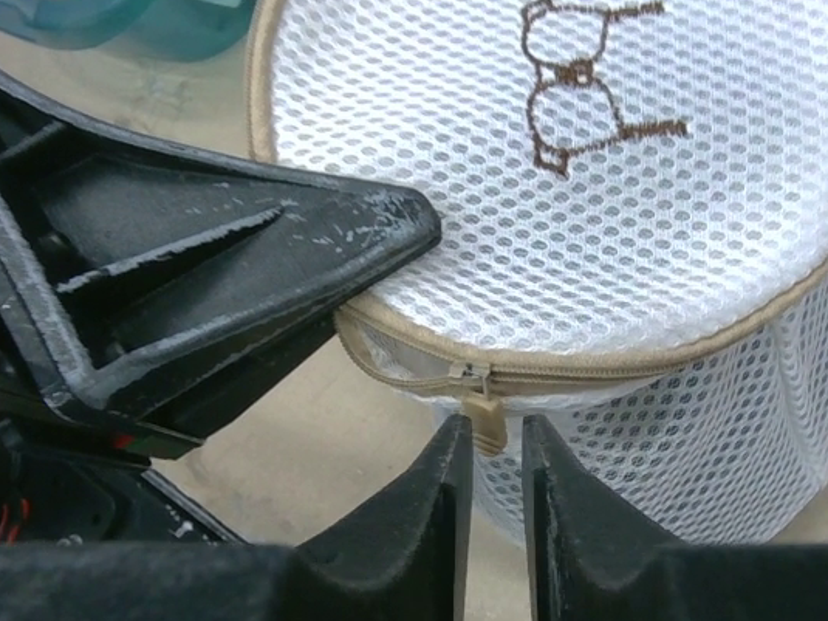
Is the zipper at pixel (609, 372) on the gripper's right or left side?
right

